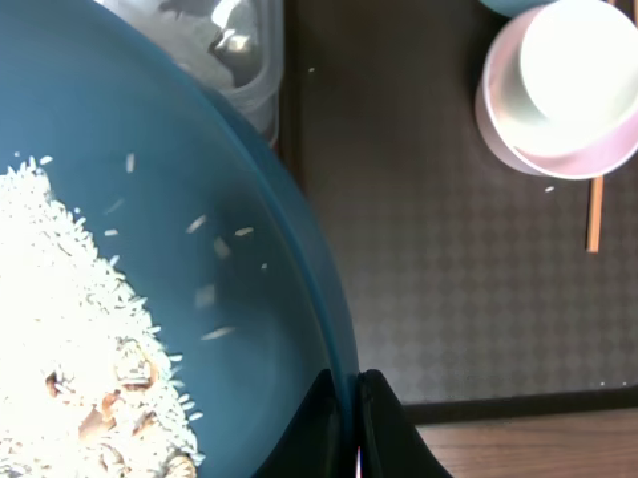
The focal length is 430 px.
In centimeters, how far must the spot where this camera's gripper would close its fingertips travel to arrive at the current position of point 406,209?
23.2

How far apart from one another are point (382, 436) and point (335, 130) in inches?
10.75

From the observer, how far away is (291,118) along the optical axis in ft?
1.02

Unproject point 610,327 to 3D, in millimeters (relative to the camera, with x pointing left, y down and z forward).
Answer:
(-221, 67, 312)

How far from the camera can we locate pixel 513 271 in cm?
31.2

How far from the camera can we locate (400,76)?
0.32 m

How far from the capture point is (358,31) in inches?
12.52

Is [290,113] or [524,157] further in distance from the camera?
[290,113]

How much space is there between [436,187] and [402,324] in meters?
0.10

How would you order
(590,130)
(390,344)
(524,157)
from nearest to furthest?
(590,130)
(524,157)
(390,344)

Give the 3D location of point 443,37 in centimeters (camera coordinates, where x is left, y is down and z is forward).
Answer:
(-9.4, -15.2, 32.0)

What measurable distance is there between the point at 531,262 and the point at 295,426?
29.4cm

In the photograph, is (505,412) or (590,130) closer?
(590,130)

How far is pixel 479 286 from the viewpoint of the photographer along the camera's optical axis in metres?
0.31

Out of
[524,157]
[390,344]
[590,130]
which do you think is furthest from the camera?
[390,344]

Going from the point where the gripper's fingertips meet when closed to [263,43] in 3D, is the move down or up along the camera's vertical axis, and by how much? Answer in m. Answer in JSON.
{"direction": "up", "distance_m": 0.130}

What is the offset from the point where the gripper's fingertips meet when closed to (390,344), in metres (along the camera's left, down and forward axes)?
(-0.047, 0.042, 0.212)

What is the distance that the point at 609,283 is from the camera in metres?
0.31

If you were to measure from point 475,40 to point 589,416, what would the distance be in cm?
29.1

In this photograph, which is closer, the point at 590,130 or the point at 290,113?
the point at 590,130

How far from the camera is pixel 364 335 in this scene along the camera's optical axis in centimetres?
30.6

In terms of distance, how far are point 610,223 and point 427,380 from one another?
0.606 feet

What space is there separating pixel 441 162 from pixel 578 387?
7.74 inches

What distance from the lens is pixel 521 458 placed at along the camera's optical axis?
308 millimetres

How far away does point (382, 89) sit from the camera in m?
0.32

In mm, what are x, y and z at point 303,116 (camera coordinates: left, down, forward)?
(11, -89, 314)

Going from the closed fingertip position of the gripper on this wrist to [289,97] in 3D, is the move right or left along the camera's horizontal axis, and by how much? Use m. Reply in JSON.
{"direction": "left", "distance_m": 0.026}
